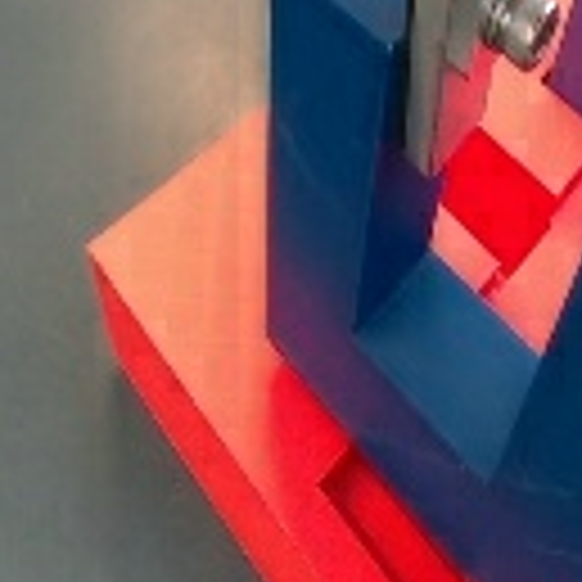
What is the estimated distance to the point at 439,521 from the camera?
0.171 m

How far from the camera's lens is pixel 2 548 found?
0.243 meters

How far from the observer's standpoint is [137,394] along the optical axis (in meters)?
0.267

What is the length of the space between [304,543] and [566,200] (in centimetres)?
14.0

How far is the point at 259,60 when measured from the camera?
0.349 metres

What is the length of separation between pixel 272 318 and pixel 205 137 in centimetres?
15.0

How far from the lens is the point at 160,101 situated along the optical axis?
334mm

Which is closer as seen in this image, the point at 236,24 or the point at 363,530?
the point at 363,530

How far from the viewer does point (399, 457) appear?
0.559 ft

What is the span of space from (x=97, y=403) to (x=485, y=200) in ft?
0.521

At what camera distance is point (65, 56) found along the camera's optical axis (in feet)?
1.136

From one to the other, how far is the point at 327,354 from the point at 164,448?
0.103 metres

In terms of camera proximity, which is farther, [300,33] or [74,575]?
[74,575]

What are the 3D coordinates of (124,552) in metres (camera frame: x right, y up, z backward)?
(-0.055, -0.065, -0.243)

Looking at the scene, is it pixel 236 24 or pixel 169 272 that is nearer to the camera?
pixel 169 272

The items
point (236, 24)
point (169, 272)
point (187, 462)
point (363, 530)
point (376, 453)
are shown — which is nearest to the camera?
point (376, 453)

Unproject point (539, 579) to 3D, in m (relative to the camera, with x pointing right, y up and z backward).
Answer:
(0.053, -0.046, -0.151)

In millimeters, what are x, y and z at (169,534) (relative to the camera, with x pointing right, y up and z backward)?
(-41, -61, -245)

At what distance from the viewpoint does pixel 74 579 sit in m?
0.239

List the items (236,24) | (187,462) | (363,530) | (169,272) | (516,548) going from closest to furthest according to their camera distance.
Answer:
1. (516,548)
2. (363,530)
3. (169,272)
4. (187,462)
5. (236,24)

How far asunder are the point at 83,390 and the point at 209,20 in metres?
0.166

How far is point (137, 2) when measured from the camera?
1.202 ft

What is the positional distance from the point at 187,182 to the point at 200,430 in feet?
0.215
